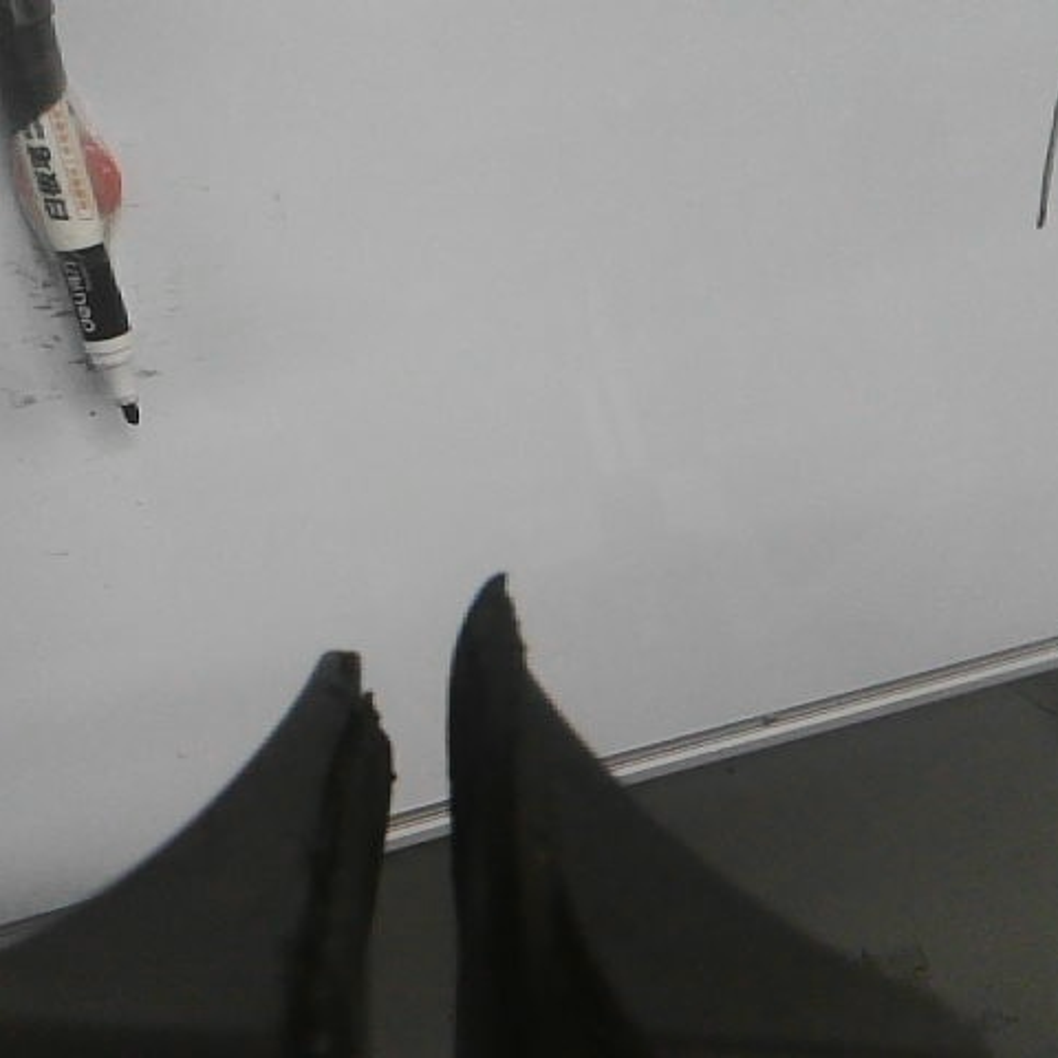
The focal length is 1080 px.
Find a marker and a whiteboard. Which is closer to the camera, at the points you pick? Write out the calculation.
Marker: pixel (51, 159), depth ≈ 30.0 cm
Whiteboard: pixel (668, 309), depth ≈ 38.7 cm
Compare the depths: 30.0 < 38.7
Closer to the camera: marker
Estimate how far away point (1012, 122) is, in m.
0.38
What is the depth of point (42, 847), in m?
0.42
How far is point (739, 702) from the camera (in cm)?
47.3
